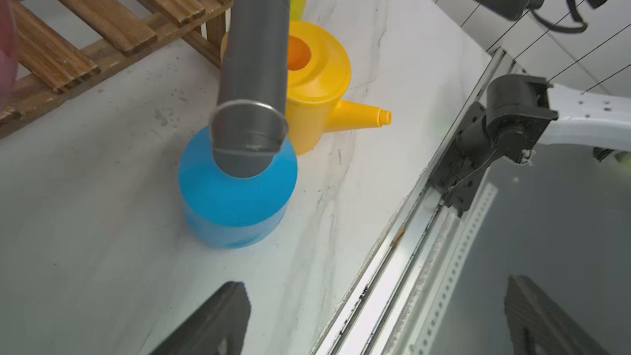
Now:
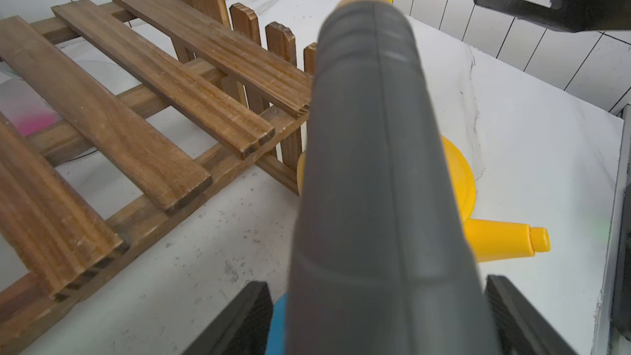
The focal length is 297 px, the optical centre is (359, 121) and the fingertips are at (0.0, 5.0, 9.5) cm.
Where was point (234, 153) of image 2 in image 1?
[172, 22]
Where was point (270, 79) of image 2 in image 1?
out of view
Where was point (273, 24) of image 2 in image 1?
out of view
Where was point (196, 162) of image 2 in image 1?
[143, 22]
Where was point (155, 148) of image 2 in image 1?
[107, 5]
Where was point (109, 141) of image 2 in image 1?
out of view
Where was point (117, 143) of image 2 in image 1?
out of view
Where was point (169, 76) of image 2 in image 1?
out of view
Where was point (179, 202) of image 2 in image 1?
[134, 48]
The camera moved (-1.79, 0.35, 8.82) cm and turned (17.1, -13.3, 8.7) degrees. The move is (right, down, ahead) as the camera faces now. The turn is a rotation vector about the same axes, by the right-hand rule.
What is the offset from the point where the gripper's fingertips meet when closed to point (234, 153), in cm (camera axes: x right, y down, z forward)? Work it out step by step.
Match in image 1: (172, 22)
Lens distortion: small
Corrected for the turn = (172, 22) rotated by (-17.1, 13.3, -8.7) degrees = (258, 140)
Disparity in x = 258 - 234 = 24 px
Pixels from centre = 258 - 359 = -101 px
Depth = (focal length × move right - pixels from centre × move ahead) / disparity = (297 × (-1.79) - (-101) × 8.82) / 24 = (-531.63 - (-890.82)) / 24 = 359.19 / 24 = 15.0 cm
Right of the camera = (x - centre x) × depth / focal length = (234 - 359) × 15.0 / 297 = -6.3 cm
Down from the camera = (y - centre y) × depth / focal length = (153 - 121) × 15.0 / 297 = 1.6 cm
From the fingertips = (right, down, depth) - fingertips = (-6.3, 1.6, 15.0) - (0.0, 5.0, 9.5) = (-6.3, -3.4, 5.5) cm
Between the fingers? no
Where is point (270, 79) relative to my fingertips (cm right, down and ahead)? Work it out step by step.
Match in image 1: out of view, so can't triangulate
Depth ≈ 18.6 cm
Right of the camera = (x - centre x) × depth / focal length = (270 - 359) × 18.6 / 297 = -5.6 cm
Down from the camera = (y - centre y) × depth / focal length = (79 - 121) × 18.6 / 297 = -2.6 cm
From the fingertips = (right, down, depth) - fingertips = (-5.6, -2.6, 18.6) - (0.0, 5.0, 9.5) = (-5.6, -7.6, 9.1) cm
Between the fingers? no
